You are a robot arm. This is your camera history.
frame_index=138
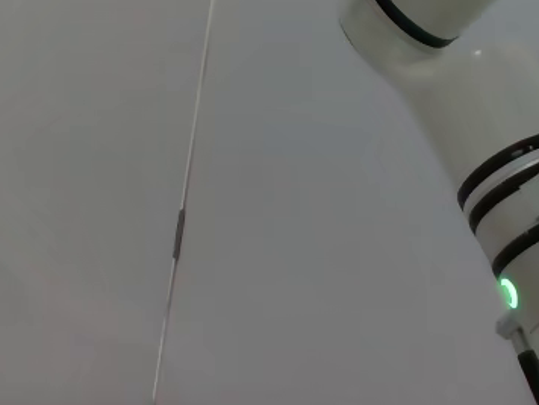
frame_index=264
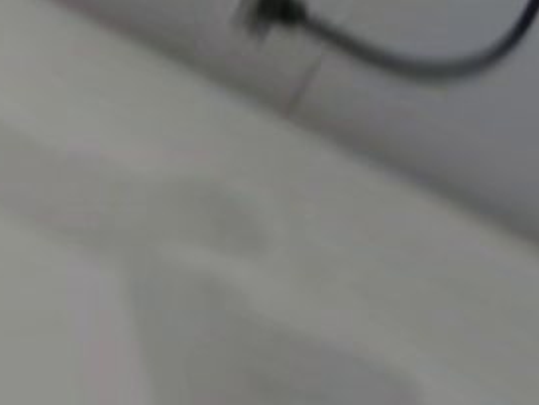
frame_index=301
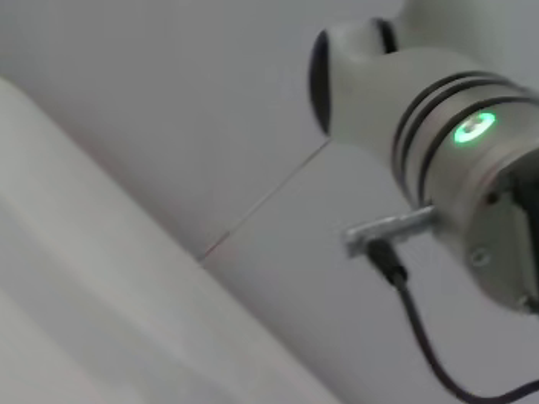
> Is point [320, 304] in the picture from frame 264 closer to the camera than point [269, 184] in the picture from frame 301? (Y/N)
Y
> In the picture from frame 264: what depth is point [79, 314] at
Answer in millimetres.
488
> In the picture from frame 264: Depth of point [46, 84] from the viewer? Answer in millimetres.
624
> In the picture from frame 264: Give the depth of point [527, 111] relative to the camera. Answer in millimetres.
692
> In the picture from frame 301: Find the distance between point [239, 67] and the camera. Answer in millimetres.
666
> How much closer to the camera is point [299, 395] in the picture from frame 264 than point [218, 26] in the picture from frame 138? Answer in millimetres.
205
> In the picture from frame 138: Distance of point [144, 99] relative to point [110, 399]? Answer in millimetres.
246
